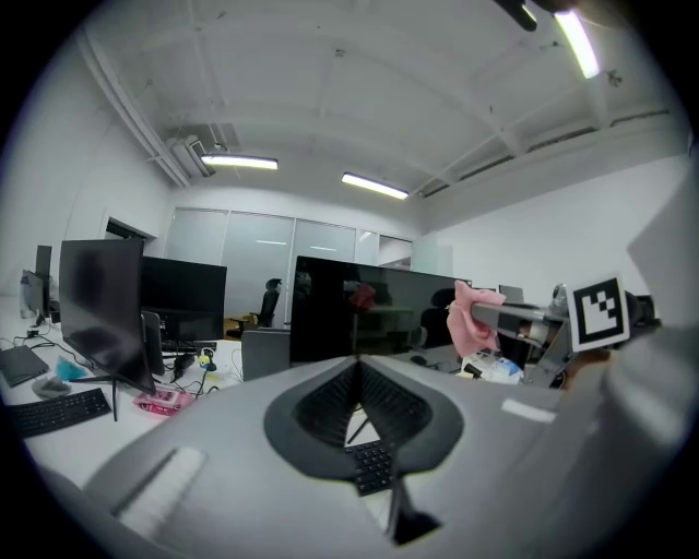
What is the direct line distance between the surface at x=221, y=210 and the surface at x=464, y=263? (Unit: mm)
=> 4424 mm
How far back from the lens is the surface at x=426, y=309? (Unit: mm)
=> 463 mm
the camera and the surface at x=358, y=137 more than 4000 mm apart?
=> No
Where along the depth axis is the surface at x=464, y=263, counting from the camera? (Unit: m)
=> 2.658 m
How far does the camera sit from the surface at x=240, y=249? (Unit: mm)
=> 2389 mm
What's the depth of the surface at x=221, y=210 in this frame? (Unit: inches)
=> 89.7 in
